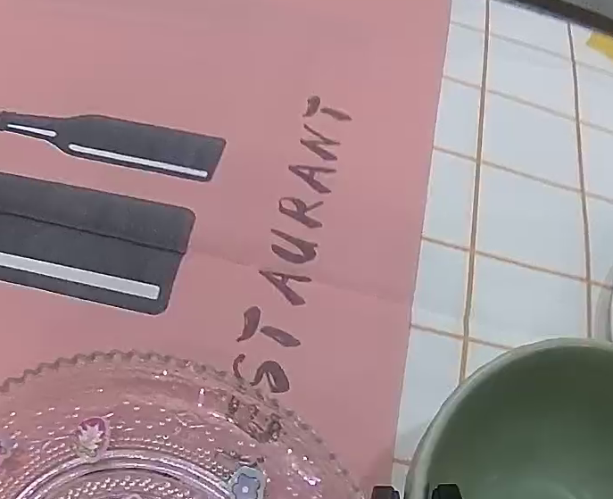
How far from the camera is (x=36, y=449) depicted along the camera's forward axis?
0.617 feet

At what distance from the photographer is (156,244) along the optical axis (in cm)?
23.3

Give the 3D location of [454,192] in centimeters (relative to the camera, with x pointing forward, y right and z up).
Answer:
(26.3, 5.9, 2.4)

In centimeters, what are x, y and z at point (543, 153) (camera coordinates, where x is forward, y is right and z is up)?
(28.5, 10.5, 4.5)

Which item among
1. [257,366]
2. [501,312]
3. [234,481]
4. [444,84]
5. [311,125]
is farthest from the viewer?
[444,84]

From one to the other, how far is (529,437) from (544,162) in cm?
14.9

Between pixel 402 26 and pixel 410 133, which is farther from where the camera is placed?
pixel 402 26

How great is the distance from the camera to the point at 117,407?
19.9cm

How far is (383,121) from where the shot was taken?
28.0 centimetres

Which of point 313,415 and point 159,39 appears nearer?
point 313,415

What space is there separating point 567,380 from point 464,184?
0.382ft

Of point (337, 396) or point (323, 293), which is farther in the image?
point (323, 293)

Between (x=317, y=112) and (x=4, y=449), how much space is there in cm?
17.9

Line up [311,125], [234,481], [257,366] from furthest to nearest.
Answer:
1. [311,125]
2. [257,366]
3. [234,481]

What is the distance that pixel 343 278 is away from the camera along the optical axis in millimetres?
234

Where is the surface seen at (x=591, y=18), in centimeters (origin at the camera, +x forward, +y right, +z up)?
(108.8, 49.7, 43.9)

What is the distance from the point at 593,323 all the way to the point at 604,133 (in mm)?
113

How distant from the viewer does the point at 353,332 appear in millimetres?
223

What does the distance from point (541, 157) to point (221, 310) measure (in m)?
0.158

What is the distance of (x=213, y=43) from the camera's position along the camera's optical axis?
0.295 meters

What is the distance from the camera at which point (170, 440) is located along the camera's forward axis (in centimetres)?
19.5

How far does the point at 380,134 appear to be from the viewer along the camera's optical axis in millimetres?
275

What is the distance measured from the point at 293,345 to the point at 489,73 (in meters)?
0.176
